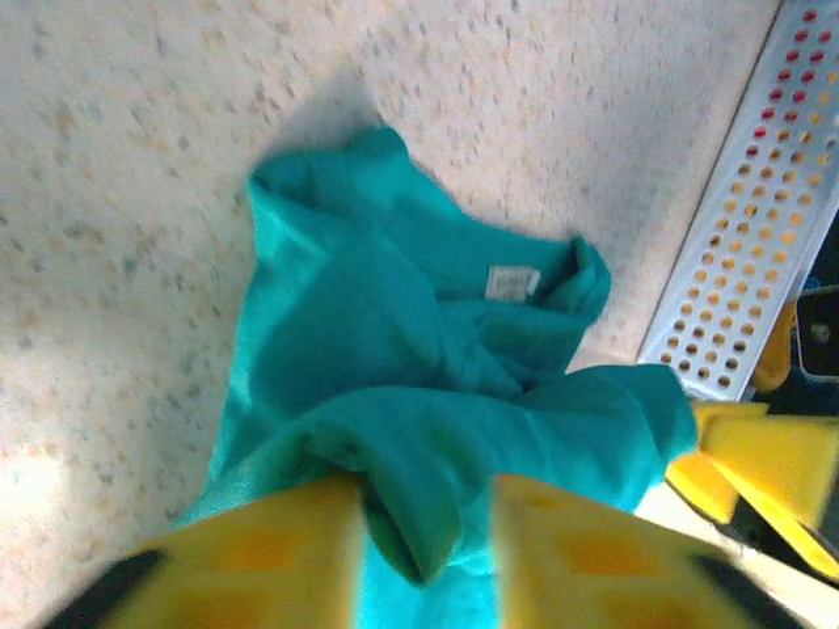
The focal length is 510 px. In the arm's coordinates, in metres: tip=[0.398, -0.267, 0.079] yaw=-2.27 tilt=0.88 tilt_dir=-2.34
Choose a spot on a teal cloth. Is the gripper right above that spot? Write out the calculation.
Teal cloth: pixel (380, 370)
Going straight down, the gripper lands at: (426, 501)
Offset right in the picture ≈ 0.025 m, ignoring height (the point only appears left of the landing spot because of the viewpoint)
Offset up in the picture ≈ -0.002 m
Picture right, in the arm's axes = (cos(yaw), sin(yaw)) = (cos(-2.27), sin(-2.27)) = (-0.644, -0.765)
Picture up, in the arm's axes = (-sin(yaw), cos(yaw)) = (0.765, -0.644)
Move = offset right × picture right + offset up × picture up = 0.025 × (-0.644, -0.765) + (-0.002) × (0.765, -0.644) = (-0.018, -0.018) m
Target = tip + move = (0.398, -0.267) + (-0.018, -0.018) = (0.380, -0.285) m
Length of the move = √((-0.018)² + (-0.018)²) = 0.025 m
Lined up (within 0.02 m)? 0.025 ≥ 0.02, so no
